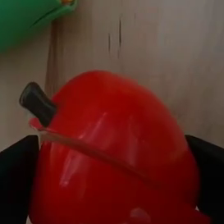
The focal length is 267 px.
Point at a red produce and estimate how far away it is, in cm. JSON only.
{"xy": [115, 171], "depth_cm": 7.2}
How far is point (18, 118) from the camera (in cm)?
12.6
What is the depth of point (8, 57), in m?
0.125
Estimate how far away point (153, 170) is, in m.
0.074
